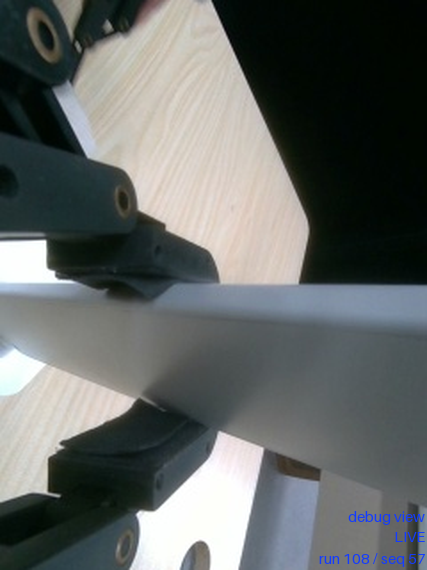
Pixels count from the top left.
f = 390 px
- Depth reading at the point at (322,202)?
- Depth: 123.2 centimetres.
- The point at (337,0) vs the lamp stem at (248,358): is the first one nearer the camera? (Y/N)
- N.
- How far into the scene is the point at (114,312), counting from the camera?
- About 8.4 centimetres from the camera.
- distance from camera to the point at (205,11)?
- That's 46.8 centimetres.
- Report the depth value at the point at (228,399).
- I'd say 7.6 centimetres.
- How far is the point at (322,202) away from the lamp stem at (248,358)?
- Around 124.4 centimetres.
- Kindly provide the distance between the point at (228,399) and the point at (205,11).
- 51.5 centimetres or so.
